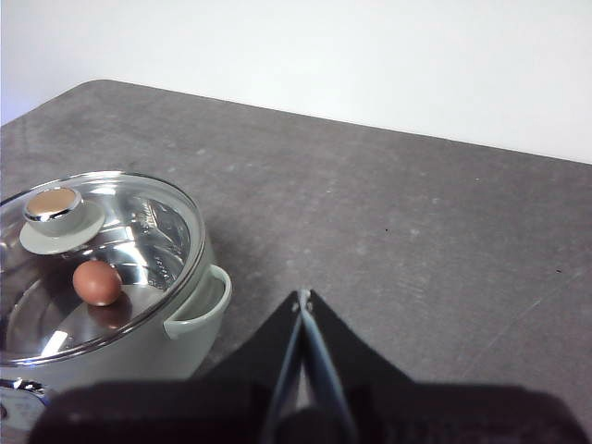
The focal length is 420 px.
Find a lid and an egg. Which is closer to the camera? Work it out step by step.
Lid: at (134, 222), depth ≈ 48.7 cm
Egg: at (95, 279), depth ≈ 42.0 cm
Comparison: 42.0 < 48.7
Closer: egg
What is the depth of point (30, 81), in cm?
111.4
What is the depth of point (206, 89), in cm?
93.3
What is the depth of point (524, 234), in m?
0.59
